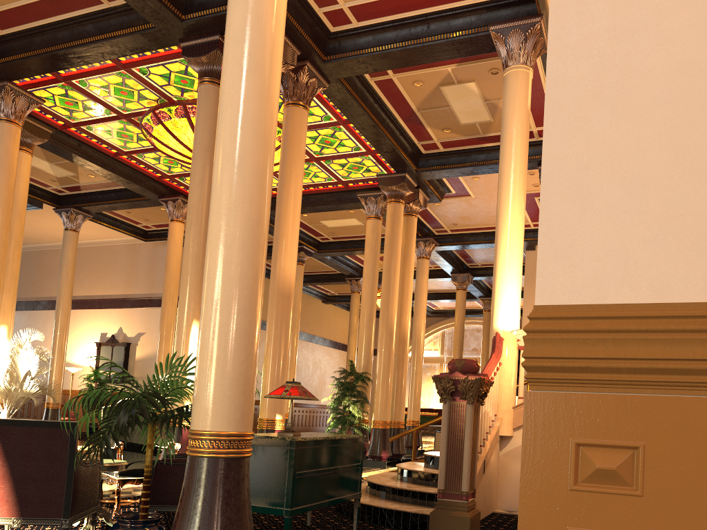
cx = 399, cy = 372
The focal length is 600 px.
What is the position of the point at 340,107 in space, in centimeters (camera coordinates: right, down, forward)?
(-103, -422, 957)

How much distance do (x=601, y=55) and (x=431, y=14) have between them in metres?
7.33

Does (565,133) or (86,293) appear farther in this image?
(86,293)

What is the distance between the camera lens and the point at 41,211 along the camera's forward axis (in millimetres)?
17108

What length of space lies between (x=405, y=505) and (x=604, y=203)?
4.82 meters

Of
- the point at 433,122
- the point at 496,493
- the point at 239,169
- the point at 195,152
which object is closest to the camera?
the point at 239,169

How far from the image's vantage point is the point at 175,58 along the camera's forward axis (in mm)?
8846

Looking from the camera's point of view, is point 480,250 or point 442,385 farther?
point 480,250

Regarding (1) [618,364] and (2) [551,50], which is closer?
(1) [618,364]

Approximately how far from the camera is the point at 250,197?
347 centimetres

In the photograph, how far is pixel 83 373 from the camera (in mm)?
19612

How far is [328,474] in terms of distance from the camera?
4.85 metres

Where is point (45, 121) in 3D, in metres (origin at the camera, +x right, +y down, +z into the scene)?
(-6.62, -4.63, 11.09)

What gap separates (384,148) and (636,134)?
405 inches

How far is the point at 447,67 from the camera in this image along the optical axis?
28.9 ft

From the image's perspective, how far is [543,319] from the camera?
1.39 m

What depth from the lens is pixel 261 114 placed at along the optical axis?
3520 millimetres

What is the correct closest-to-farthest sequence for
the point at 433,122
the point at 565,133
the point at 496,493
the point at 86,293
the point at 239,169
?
1. the point at 565,133
2. the point at 239,169
3. the point at 496,493
4. the point at 433,122
5. the point at 86,293

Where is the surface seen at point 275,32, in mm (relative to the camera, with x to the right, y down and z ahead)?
(-777, -2038, 3598)

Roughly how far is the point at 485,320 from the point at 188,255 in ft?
56.8

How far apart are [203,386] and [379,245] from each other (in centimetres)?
1032

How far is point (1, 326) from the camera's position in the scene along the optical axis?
10.3 meters

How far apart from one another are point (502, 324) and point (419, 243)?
975cm
